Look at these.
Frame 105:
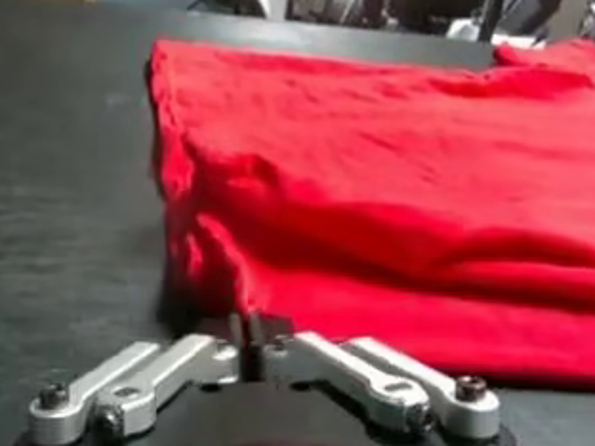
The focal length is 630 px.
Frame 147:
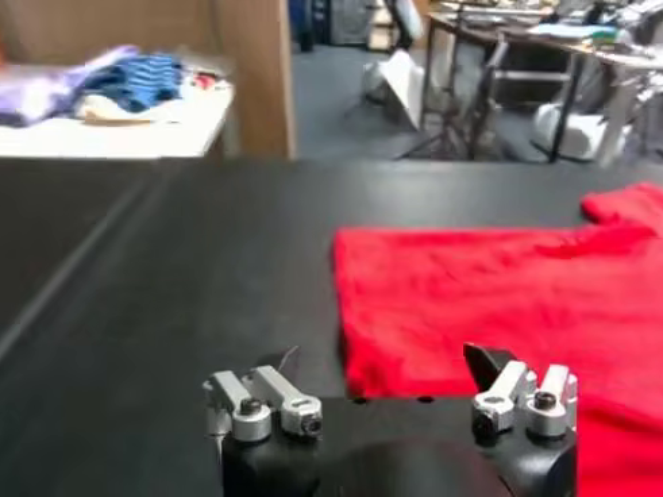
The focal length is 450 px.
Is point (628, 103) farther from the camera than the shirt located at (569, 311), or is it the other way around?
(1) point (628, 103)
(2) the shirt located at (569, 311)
1
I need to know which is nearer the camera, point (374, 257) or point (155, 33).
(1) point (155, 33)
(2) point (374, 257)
2
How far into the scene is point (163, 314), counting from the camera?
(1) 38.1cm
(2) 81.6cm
1
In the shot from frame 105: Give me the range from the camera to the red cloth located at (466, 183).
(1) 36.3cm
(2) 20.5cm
1
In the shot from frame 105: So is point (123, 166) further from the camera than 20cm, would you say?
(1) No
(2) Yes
2
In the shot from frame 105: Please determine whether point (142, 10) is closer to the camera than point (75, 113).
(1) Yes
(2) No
2
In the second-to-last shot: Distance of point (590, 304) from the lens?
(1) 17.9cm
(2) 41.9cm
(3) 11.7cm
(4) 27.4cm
4
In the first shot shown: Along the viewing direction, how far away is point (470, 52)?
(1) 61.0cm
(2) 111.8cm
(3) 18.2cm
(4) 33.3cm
1
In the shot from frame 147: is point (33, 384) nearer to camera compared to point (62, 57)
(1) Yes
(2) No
1
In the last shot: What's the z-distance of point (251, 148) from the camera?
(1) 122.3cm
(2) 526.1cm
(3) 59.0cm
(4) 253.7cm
1
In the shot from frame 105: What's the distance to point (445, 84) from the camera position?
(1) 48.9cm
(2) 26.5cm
1
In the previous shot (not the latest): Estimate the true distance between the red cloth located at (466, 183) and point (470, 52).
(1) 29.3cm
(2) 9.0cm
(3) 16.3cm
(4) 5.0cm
1
